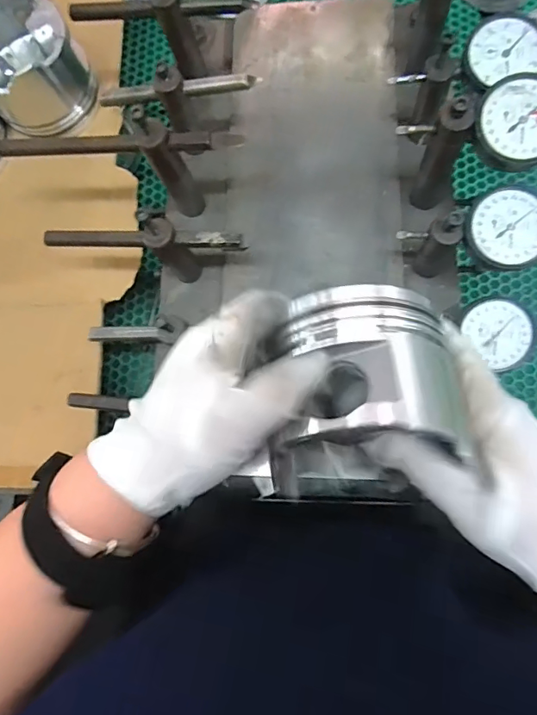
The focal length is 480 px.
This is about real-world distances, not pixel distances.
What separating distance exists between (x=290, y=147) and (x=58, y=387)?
29.7 cm

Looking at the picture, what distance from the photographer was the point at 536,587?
24.2 cm

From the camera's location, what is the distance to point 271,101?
43.0 centimetres

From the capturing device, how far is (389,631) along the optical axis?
0.764 feet

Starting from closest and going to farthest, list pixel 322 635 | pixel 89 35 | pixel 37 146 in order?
pixel 322 635, pixel 37 146, pixel 89 35

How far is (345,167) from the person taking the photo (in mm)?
408

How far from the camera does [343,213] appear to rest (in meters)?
0.397

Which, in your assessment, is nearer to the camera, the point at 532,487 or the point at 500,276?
the point at 532,487

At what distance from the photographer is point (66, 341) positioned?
43.4 centimetres

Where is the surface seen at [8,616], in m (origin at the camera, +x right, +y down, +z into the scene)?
(-0.126, 0.125, 0.241)

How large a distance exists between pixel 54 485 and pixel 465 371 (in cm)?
22.9

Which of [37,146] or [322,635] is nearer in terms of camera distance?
[322,635]

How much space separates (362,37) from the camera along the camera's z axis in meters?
0.424

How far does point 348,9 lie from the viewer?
430 mm

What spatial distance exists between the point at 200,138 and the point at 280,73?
0.163 m

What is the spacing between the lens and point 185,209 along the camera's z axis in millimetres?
426

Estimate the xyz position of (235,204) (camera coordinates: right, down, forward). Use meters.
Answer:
(-0.028, -0.133, 0.415)

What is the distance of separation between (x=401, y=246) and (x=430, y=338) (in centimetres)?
15.4

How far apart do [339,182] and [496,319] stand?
0.171 m

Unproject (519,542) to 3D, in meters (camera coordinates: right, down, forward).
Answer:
(0.120, 0.088, 0.235)

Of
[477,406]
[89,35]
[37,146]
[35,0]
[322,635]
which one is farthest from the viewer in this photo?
[89,35]

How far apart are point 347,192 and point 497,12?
157mm
